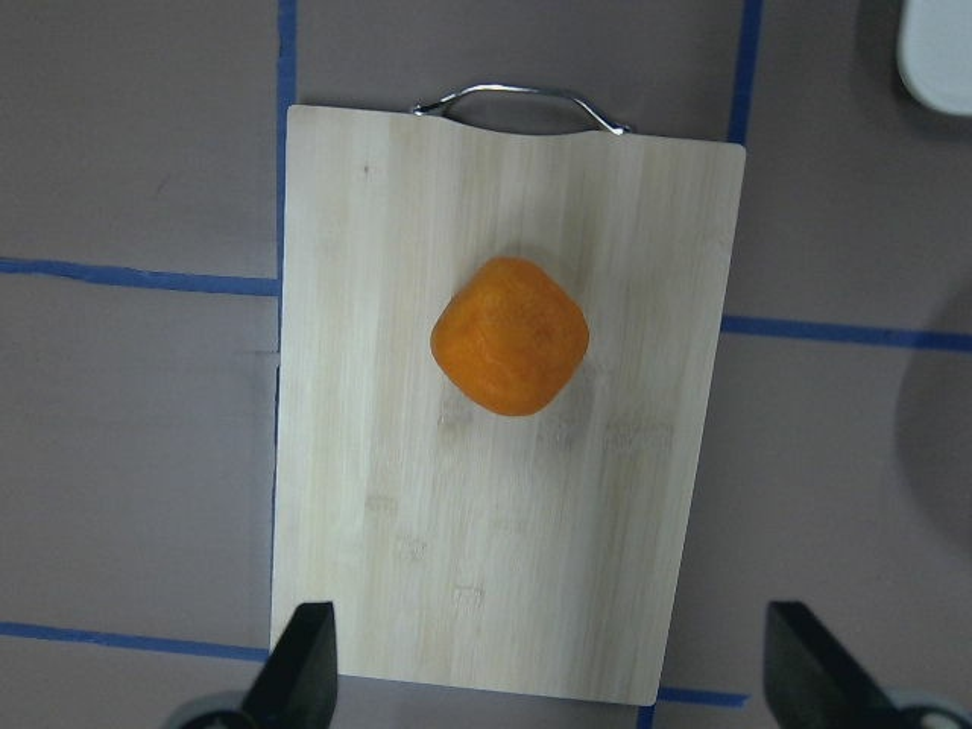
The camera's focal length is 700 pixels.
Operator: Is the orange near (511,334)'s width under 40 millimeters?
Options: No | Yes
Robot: No
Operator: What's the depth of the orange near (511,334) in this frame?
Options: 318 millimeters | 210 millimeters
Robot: 318 millimeters
